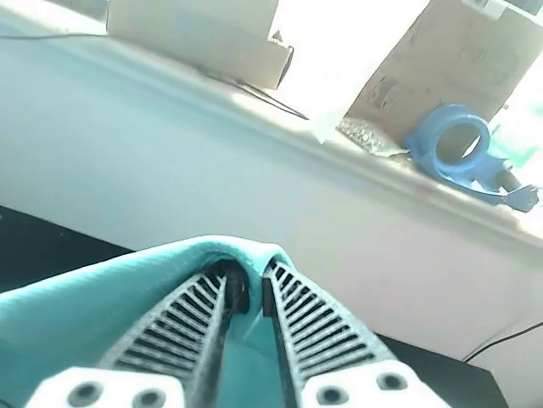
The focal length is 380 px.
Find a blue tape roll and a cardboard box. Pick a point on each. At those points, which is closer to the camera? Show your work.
Blue tape roll: at (450, 153), depth: about 54.6 cm
Cardboard box: at (475, 64), depth: about 49.5 cm
Compare the depths: 49.5 < 54.6
Closer: cardboard box
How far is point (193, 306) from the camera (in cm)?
10.3
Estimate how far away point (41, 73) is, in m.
0.433
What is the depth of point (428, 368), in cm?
59.3
